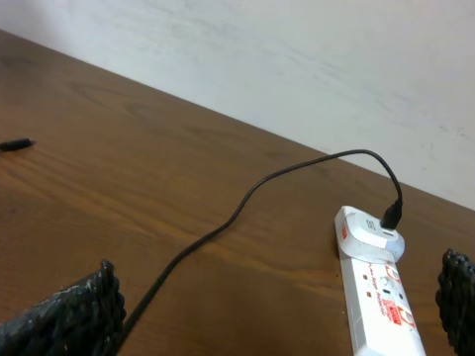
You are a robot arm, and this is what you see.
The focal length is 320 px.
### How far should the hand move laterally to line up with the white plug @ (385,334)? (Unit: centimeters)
About 9.7 centimeters right, I think.

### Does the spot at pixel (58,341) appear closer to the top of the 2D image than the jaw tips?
No.

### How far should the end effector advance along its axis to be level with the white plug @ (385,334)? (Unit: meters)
0.125 meters ahead.

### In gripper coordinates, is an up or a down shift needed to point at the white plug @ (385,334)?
You'd move down.

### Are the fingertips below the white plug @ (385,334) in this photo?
No.

